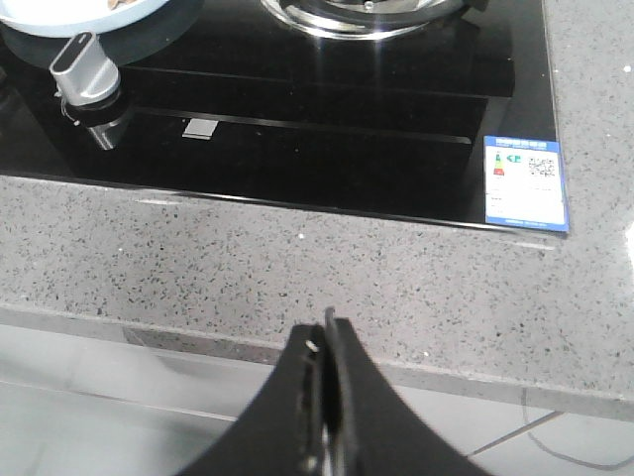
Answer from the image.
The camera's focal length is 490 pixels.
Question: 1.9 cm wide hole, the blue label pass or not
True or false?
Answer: false

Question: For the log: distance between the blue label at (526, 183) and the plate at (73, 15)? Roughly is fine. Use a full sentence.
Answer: The straight-line distance between the blue label and the plate is 36 cm.

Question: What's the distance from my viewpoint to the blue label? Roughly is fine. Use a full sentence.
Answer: Measured from the camera, the blue label is 29 cm away.

